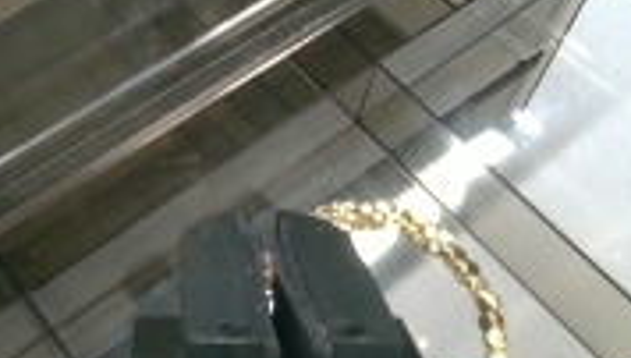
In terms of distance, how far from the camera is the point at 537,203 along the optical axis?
0.238 m

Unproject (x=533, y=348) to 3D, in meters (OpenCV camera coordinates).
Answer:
(0.056, 0.045, 0.213)

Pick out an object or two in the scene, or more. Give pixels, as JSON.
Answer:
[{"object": "bracelet", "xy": [462, 288]}]

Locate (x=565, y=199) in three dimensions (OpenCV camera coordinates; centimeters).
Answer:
(7.1, 0.7, 23.9)

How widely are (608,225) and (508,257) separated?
0.032 m

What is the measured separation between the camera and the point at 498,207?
235 mm

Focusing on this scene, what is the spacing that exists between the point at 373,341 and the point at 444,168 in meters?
0.167

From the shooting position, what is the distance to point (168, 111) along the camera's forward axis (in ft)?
0.371

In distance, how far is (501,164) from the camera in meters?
0.243

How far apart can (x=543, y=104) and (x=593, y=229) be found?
4.4 cm

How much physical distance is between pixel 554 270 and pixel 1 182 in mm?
167

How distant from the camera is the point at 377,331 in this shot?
79 mm

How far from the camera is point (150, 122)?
0.112 meters

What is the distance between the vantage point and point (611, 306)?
22.3 cm

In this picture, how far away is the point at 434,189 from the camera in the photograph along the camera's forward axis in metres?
0.235
